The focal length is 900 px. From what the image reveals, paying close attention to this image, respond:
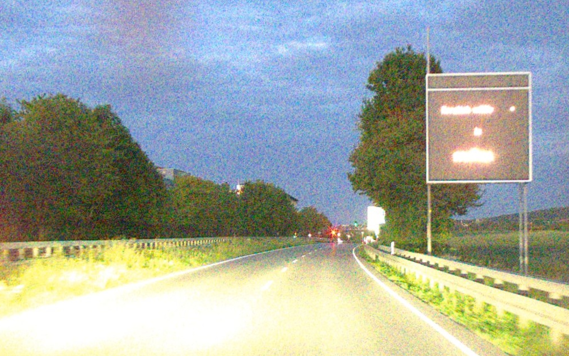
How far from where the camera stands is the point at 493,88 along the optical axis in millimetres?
31298

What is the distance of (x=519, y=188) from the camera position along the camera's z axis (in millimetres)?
32450

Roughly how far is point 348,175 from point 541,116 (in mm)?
48580

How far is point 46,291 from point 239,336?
25.3 feet

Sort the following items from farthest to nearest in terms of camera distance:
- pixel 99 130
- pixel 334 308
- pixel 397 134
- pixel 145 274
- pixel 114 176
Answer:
pixel 99 130
pixel 114 176
pixel 397 134
pixel 145 274
pixel 334 308

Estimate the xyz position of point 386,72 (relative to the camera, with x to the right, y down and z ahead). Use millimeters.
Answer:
(6557, -6408, 58020)

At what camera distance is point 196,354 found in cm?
1147

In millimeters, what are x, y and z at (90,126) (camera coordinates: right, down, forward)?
(-14499, -3666, 68949)

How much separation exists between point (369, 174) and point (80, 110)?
76.0ft

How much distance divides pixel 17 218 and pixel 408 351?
2165 inches

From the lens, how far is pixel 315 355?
11.4 meters

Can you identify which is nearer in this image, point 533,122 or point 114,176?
point 533,122

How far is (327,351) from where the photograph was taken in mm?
11759

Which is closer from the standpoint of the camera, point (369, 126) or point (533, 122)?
point (533, 122)

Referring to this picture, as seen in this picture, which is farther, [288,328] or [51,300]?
[51,300]

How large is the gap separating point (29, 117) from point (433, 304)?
52811 mm

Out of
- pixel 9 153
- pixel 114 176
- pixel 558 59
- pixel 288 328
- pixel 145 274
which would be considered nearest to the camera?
pixel 288 328

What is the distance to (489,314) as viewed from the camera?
16.8 m

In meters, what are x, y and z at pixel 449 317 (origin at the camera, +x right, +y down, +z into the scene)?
(3.17, 2.53, 17.12)

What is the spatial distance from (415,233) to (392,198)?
15617 millimetres

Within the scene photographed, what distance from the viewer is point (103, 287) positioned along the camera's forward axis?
23.4 meters

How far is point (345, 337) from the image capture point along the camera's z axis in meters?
13.5

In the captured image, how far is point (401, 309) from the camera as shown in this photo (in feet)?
60.9
